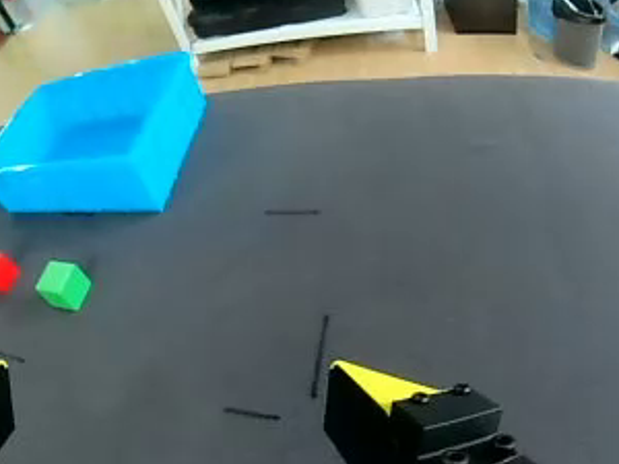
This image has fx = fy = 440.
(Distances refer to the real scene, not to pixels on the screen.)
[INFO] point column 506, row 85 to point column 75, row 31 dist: 3.39m
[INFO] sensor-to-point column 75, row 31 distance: 2.78m
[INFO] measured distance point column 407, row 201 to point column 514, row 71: 1.59m
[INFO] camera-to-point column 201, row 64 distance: 1.93m
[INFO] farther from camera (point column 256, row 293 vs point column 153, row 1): point column 153, row 1
